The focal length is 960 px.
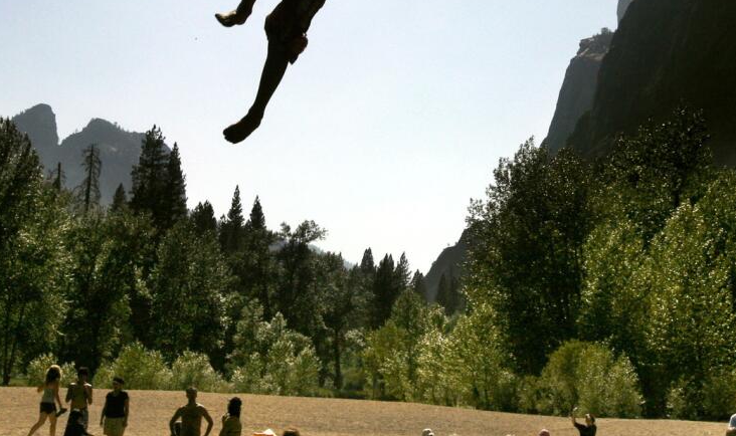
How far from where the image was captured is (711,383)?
147ft

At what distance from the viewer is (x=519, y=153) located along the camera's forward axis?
6186 cm

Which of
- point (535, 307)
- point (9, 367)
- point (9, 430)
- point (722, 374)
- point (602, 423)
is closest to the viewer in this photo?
point (9, 430)

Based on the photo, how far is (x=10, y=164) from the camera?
6361 centimetres

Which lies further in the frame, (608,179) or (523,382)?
(608,179)

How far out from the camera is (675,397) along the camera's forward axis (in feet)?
146

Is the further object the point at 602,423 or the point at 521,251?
the point at 521,251

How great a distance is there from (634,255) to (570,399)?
13.9m

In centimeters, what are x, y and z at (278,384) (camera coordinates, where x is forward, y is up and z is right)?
(6514, -1133, -614)

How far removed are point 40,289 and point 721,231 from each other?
45.5 metres

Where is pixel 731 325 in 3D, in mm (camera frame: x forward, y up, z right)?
(50079, -5606, 18830)

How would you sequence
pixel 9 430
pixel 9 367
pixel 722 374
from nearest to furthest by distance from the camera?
pixel 9 430
pixel 722 374
pixel 9 367

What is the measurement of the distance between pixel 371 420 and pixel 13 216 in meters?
35.7

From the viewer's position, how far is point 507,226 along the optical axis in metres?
59.0

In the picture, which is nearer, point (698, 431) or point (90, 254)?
point (698, 431)

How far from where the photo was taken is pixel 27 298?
64.8m

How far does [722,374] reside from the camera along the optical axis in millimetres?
45620

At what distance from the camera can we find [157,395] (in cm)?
4110

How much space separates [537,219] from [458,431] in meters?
25.7

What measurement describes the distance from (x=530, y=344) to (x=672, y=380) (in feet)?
32.6

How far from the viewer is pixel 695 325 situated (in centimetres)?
4800

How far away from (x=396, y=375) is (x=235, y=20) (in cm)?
6379

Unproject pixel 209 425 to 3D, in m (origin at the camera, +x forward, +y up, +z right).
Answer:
(21.74, -4.73, -3.61)
